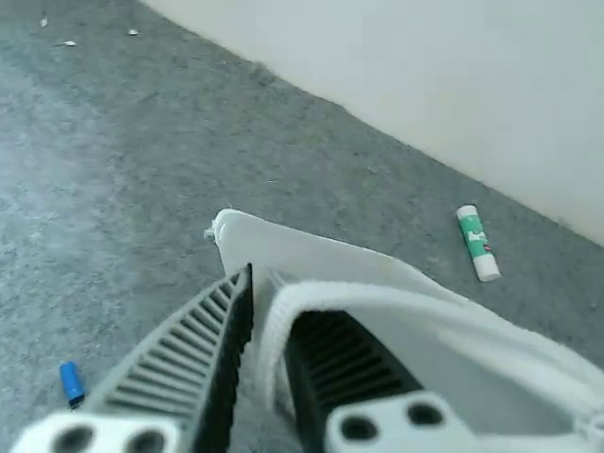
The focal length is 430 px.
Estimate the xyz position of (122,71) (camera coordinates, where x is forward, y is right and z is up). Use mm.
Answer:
(502, -211, 184)

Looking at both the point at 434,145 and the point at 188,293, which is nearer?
the point at 188,293

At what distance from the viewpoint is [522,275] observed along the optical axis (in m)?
0.48

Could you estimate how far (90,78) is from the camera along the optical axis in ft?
1.59

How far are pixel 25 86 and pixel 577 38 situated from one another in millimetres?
557

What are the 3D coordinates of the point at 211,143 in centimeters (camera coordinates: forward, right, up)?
(47.3, -10.0, 9.4)

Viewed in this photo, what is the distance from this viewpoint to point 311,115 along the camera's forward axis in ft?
1.77

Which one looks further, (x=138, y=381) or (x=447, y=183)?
(x=447, y=183)

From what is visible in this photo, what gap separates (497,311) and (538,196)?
18.6cm

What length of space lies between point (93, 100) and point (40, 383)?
0.30 metres

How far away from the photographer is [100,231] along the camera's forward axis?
1.262ft

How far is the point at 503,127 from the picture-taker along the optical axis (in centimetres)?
49.2

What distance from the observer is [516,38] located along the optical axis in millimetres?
419

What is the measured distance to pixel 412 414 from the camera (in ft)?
0.26

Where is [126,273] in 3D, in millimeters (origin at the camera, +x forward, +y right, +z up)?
(369, -151, -38)

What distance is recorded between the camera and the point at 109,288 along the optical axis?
1.175ft

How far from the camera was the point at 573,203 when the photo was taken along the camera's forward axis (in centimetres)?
53.1

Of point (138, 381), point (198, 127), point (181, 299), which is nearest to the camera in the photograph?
point (138, 381)

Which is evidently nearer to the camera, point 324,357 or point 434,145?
point 324,357

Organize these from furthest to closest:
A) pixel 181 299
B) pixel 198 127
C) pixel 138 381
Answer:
pixel 198 127 > pixel 181 299 > pixel 138 381

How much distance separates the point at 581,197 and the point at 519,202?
6.8 cm

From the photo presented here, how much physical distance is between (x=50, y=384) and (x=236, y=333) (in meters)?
0.27

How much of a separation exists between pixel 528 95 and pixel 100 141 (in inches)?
17.76
